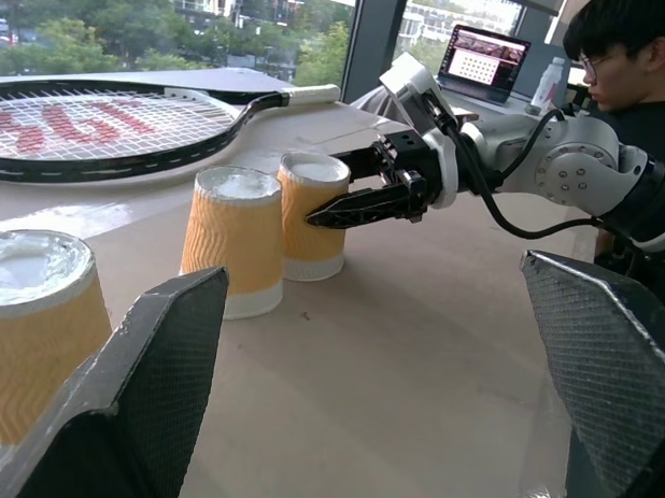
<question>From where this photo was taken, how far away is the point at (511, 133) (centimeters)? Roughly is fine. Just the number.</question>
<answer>31</answer>
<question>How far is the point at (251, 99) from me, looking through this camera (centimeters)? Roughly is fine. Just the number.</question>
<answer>67</answer>
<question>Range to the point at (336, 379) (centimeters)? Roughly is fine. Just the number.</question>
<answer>25</answer>
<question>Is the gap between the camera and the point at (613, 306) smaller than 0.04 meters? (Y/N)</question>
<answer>N</answer>
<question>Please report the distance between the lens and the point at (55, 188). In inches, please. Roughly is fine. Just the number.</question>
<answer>15</answer>
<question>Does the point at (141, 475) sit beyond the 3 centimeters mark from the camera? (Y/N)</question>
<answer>Y</answer>
